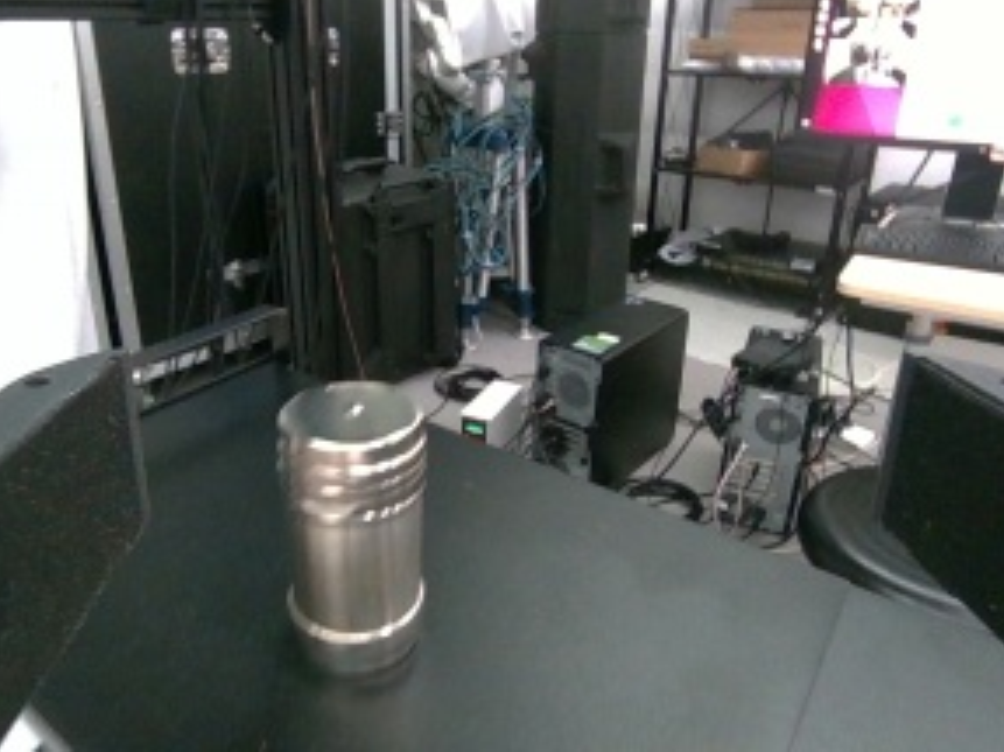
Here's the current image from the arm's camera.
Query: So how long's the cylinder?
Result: 9 cm
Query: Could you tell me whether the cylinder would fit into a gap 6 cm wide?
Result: yes
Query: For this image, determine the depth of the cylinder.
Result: 21 cm
